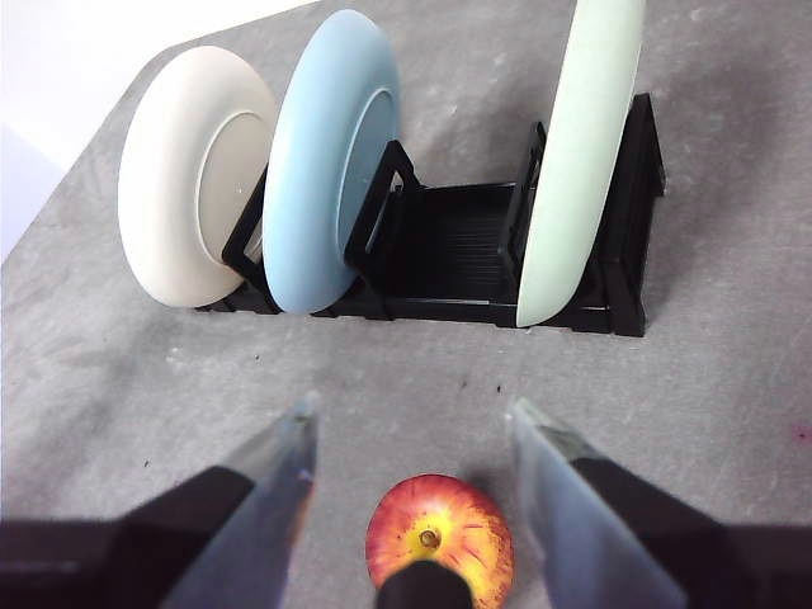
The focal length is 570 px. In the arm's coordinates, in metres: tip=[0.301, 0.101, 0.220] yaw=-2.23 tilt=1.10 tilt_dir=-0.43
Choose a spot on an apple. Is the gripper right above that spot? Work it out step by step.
Apple: pixel (433, 517)
Where the gripper would land: (582, 603)
Offset right in the image ≈ -0.055 m
Offset up in the image ≈ 0.029 m
Image right, in the arm's axes = (cos(yaw), sin(yaw)) = (cos(-2.23), sin(-2.23)) = (-0.612, -0.790)
Image up, in the arm's axes = (-sin(yaw), cos(yaw)) = (0.790, -0.612)
Move = offset right × image right + offset up × image up = -0.055 × (-0.612, -0.790) + 0.029 × (0.790, -0.612) = (0.057, 0.026) m
New position = tip + move = (0.301, 0.101) + (0.057, 0.026) = (0.358, 0.127) m
Length of the move = √(0.057² + 0.026²) = 0.063 m
Lined up (within 0.02 m)? 0.063 ≥ 0.02, so no
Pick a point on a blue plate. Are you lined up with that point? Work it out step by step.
Blue plate: pixel (336, 126)
Where the gripper would land: (582, 603)
Offset right in the image ≈ -0.065 m
Offset up in the image ≈ 0.205 m
Image right, in the arm's axes = (cos(yaw), sin(yaw)) = (cos(-2.23), sin(-2.23)) = (-0.612, -0.790)
Image up, in the arm's axes = (-sin(yaw), cos(yaw)) = (0.790, -0.612)
Move = offset right × image right + offset up × image up = -0.065 × (-0.612, -0.790) + 0.205 × (0.790, -0.612) = (0.202, -0.074) m
New position = tip + move = (0.301, 0.101) + (0.202, -0.074) = (0.503, 0.027) m
Length of the move = √(0.202² + (-0.074)²) = 0.215 m
Lined up (within 0.02 m)? 0.215 ≥ 0.02, so no
